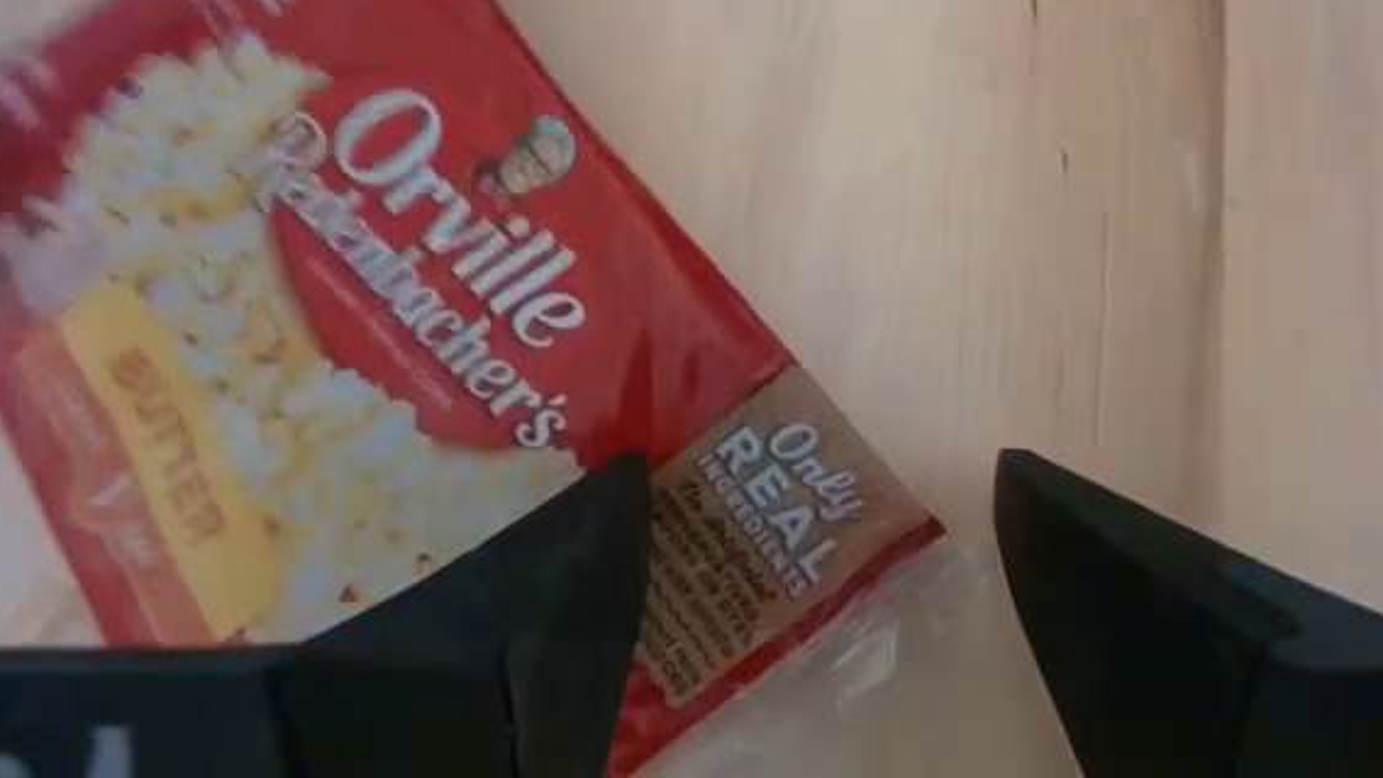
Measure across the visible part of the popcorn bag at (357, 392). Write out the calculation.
True size ≈ 10.0 cm
Edge pixels: (96, 611), (626, 168)
Size in pixels = sqrt((626 - 96)^2 + (611 - 168)^2) = 691 px
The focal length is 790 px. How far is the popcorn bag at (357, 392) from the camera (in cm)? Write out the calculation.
Depth = focal length * true size / size in pixels = 790 * 10.0 / 691 = 11.4 cm
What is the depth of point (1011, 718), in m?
0.107
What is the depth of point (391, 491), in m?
0.112
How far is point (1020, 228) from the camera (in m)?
0.126
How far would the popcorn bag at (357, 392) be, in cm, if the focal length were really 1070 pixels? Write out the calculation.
Depth = focal length * true size / size in pixels = 1070 * 10.0 / 691 = 15.5 cm
